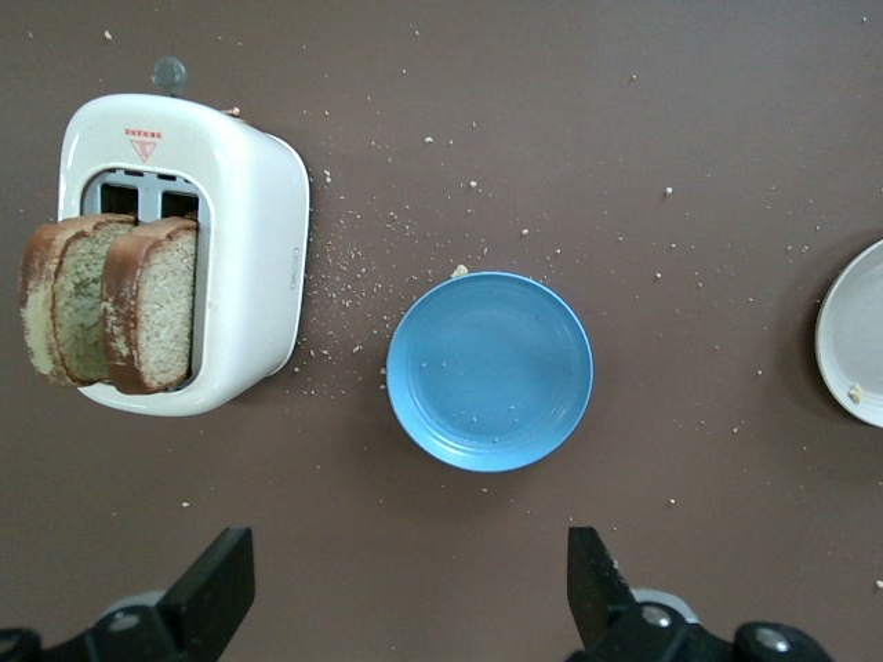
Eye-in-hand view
Which thirds line would the toaster have to cross the centre of the frame to reach: right or left?
right
Seen from the wrist camera, if the arm fetches the toaster and brings it back to the gripper's starting point, is the trip back a move to the left?
no
